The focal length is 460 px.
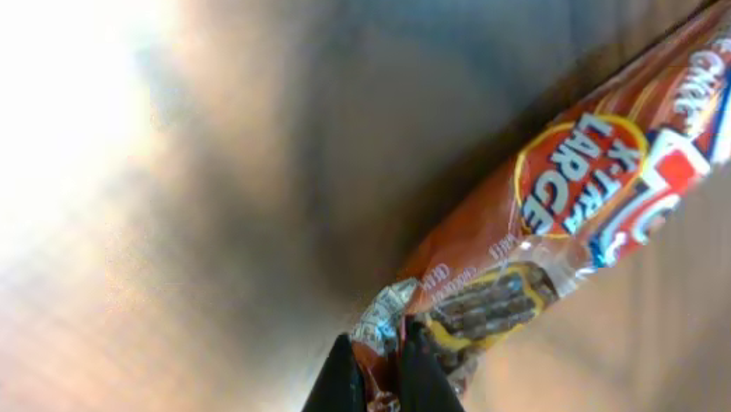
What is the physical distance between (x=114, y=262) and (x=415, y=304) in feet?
0.193

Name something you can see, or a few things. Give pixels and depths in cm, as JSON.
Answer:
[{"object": "orange-red snack bar wrapper", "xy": [584, 220], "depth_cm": 8.9}]

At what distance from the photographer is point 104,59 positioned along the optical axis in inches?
2.80

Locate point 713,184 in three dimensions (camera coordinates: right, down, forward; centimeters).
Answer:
(11.7, -0.7, 15.1)

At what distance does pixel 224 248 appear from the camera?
9.3cm

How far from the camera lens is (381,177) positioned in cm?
10.0

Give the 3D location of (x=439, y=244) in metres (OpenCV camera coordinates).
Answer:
(0.016, 0.008, 0.098)

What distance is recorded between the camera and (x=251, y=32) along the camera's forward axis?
7.8 centimetres

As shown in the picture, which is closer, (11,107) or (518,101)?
(11,107)

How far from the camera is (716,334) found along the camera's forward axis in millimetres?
203

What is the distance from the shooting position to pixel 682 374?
20.8 cm

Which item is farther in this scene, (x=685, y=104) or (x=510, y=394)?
(x=510, y=394)

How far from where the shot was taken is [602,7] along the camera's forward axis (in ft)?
0.338

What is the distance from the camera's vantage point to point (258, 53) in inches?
3.13

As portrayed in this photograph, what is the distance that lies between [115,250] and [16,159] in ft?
0.072

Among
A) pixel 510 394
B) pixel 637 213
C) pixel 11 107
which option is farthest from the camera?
pixel 510 394

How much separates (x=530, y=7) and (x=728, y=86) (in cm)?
4.2

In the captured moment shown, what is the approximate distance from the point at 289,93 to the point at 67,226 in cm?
4.6
